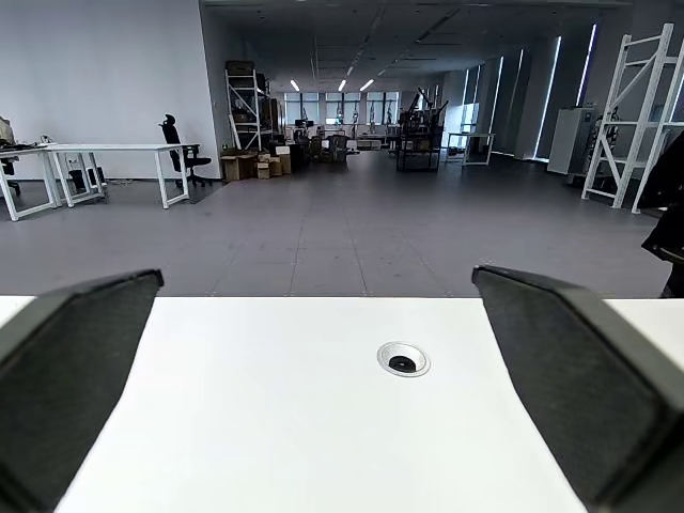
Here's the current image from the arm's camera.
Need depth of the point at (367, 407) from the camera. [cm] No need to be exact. 33
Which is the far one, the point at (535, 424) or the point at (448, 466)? point at (448, 466)
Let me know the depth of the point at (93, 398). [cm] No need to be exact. 7
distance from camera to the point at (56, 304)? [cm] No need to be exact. 6
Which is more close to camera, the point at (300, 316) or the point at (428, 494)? point at (428, 494)
